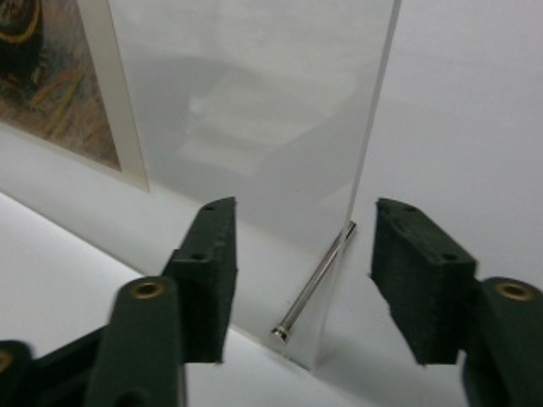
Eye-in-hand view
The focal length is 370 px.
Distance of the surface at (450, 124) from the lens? 8.8 inches.
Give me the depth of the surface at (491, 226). 6.8 inches.
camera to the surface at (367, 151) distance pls 8.4 inches.
